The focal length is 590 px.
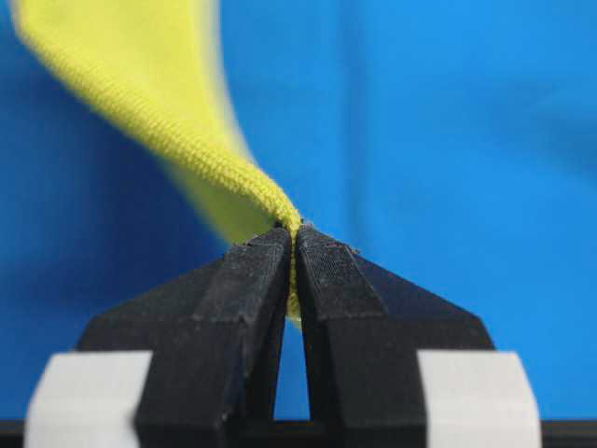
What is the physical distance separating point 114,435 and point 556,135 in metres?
0.362

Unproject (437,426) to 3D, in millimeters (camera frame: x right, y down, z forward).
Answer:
(18, 25, 71)

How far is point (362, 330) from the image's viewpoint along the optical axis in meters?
0.091

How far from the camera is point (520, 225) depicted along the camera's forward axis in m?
0.347

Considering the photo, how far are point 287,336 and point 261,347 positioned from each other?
0.207 meters

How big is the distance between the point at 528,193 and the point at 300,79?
0.153 m

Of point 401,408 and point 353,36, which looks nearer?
point 401,408

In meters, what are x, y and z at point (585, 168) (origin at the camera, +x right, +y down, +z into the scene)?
(0.183, -0.032, 0.364)

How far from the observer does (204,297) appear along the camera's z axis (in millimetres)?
103

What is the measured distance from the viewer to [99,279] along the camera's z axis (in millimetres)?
316

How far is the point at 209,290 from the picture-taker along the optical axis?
0.106m

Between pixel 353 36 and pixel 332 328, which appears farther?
pixel 353 36

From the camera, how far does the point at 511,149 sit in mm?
362

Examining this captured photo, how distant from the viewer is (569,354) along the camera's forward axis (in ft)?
1.066

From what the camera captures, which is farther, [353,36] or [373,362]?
[353,36]

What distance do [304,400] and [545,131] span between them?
222mm

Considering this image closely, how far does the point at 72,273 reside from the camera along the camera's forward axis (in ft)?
1.036

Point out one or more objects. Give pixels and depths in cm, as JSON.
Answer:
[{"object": "yellow hem", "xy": [281, 219], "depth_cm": 15.5}]
